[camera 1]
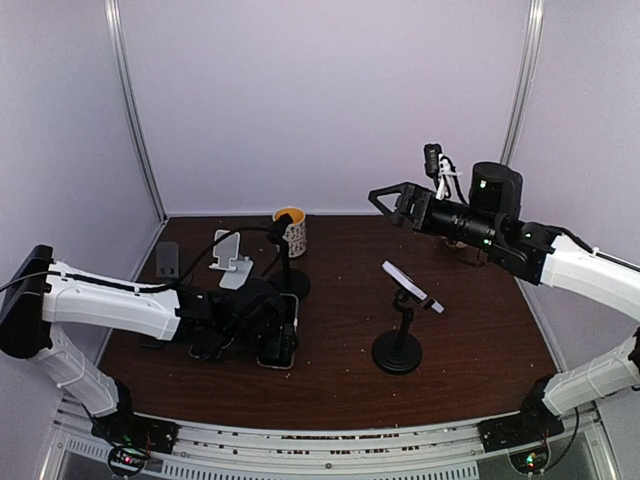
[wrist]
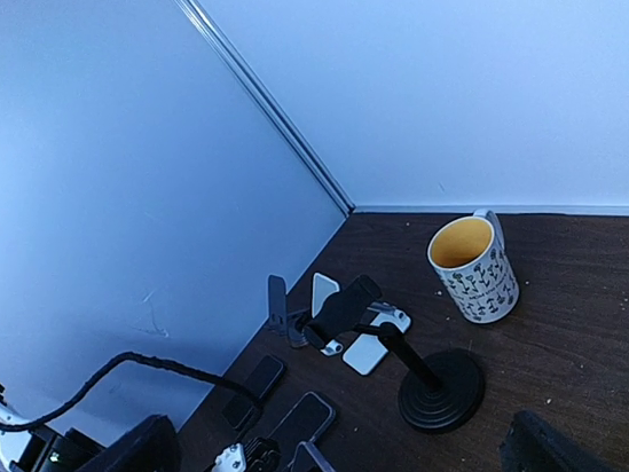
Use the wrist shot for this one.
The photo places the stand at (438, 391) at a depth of 0.424 metres.
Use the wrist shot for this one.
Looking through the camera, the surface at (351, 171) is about 0.867 metres away.
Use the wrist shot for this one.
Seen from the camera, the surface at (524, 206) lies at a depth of 0.580 metres.
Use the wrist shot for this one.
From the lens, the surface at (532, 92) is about 0.438 metres away.
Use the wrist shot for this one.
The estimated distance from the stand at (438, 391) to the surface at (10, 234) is 0.744 metres.
